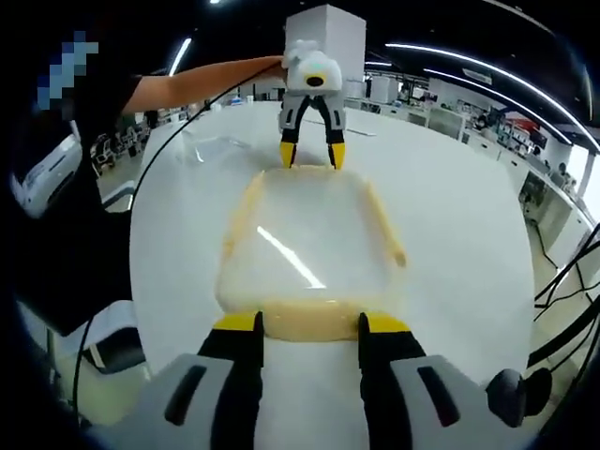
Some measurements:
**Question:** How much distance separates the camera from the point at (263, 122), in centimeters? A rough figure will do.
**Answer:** Approximately 65 cm.

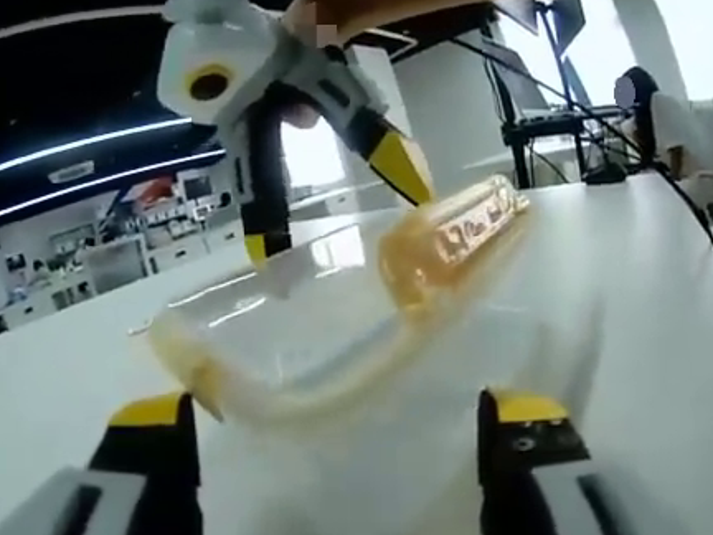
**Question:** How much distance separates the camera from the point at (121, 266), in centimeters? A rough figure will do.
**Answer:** Approximately 179 cm.

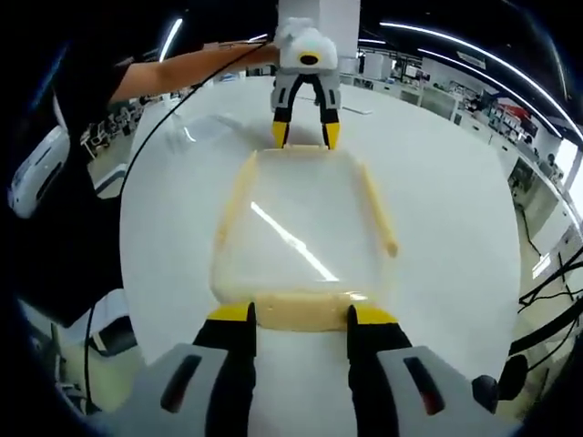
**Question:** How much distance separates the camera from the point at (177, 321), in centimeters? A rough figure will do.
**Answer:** Approximately 11 cm.

